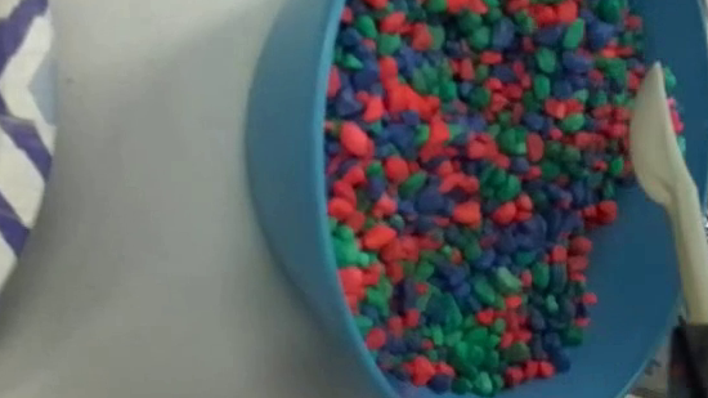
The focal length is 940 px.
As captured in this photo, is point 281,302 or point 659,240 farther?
point 659,240

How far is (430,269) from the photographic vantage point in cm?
28.3

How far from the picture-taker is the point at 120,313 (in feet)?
0.820

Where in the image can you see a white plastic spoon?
[667, 173]

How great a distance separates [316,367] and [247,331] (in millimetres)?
28

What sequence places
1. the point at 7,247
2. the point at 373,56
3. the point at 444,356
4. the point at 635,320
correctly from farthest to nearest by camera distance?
the point at 635,320 → the point at 444,356 → the point at 373,56 → the point at 7,247

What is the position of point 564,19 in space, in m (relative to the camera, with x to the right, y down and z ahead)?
(0.064, -0.055, 0.287)

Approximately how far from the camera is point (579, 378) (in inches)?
11.58

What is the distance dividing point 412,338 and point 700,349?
0.128m

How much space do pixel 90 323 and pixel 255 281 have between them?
1.84 inches

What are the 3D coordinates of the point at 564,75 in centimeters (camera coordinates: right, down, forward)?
(6.5, -3.9, 29.3)

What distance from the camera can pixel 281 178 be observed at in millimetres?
232

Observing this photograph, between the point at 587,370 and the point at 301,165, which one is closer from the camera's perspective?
the point at 301,165

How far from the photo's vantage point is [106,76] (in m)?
0.245

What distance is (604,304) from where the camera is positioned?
12.33 inches

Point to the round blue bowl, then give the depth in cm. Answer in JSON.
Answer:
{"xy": [283, 142], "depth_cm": 22.7}

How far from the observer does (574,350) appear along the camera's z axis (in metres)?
0.303

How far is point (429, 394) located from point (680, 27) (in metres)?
0.148

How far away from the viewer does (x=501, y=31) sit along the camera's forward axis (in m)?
0.276
